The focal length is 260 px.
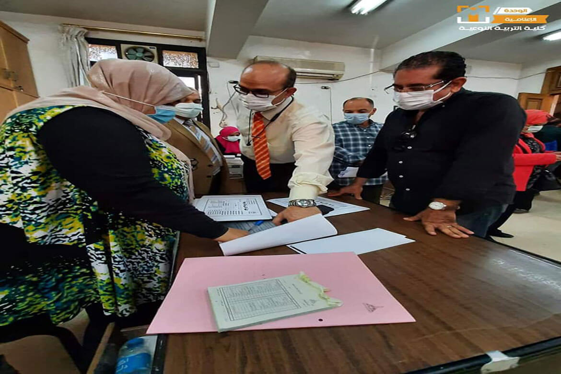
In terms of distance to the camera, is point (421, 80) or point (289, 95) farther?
point (289, 95)

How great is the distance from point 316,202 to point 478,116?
72cm

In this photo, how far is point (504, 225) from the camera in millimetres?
3186

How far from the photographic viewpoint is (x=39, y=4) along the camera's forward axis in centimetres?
309

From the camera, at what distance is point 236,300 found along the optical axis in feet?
1.52

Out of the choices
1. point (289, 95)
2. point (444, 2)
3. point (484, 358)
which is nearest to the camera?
point (484, 358)

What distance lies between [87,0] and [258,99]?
322 centimetres

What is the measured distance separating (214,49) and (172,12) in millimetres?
663

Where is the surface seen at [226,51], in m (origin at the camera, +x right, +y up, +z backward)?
(-0.82, 2.03, -3.86)

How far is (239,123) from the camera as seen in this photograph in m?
1.64

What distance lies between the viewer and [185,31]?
3.90 metres

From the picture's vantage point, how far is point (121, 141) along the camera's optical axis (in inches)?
24.5

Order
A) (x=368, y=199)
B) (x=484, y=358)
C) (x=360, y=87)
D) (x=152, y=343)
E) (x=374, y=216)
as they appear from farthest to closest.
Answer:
(x=360, y=87)
(x=368, y=199)
(x=374, y=216)
(x=152, y=343)
(x=484, y=358)

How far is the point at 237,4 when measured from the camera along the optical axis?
245cm

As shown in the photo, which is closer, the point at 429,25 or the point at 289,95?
the point at 289,95

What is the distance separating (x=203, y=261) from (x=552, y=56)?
771cm

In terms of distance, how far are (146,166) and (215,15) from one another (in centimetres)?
264

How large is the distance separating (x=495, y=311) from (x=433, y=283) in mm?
107

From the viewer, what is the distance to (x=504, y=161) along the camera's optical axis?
917 mm

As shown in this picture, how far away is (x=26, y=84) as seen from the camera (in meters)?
3.29

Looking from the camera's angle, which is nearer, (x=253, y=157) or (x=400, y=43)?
(x=253, y=157)

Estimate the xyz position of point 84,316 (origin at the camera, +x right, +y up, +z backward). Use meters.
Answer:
(-1.04, -0.69, -1.37)

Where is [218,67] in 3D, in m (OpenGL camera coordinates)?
(-1.01, 1.94, -4.17)
